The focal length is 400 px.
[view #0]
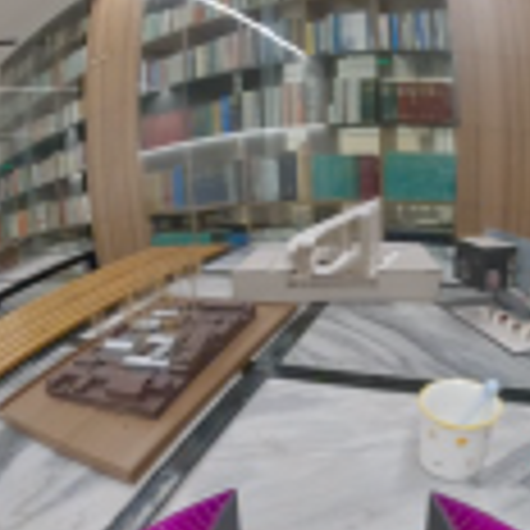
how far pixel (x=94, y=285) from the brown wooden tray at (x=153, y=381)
1.35 metres
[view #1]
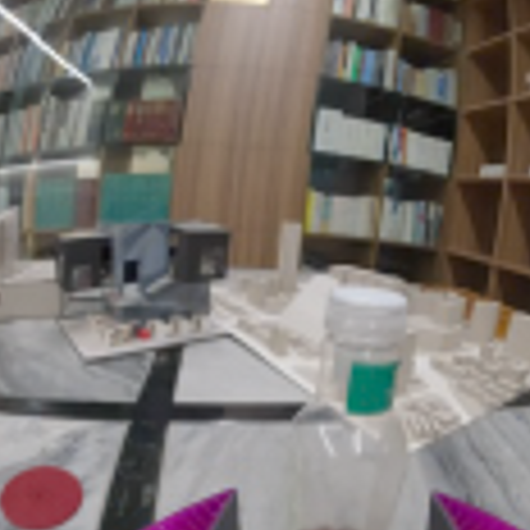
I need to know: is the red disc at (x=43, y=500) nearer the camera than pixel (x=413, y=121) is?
Yep
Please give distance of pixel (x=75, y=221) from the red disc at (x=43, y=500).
2.18 metres
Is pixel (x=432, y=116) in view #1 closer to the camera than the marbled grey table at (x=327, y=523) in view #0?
Nope
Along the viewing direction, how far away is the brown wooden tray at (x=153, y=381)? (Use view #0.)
0.60 metres
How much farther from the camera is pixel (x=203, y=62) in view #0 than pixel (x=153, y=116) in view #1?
0.43 metres
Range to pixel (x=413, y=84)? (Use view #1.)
2.32 metres
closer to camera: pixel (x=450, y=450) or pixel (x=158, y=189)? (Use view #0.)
Pixel (x=450, y=450)
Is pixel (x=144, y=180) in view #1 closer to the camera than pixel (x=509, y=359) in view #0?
Nope
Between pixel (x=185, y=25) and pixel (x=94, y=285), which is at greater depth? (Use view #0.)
Pixel (x=185, y=25)
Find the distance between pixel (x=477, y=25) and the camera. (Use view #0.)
1.83 metres
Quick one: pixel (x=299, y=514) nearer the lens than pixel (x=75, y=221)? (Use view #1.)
Yep
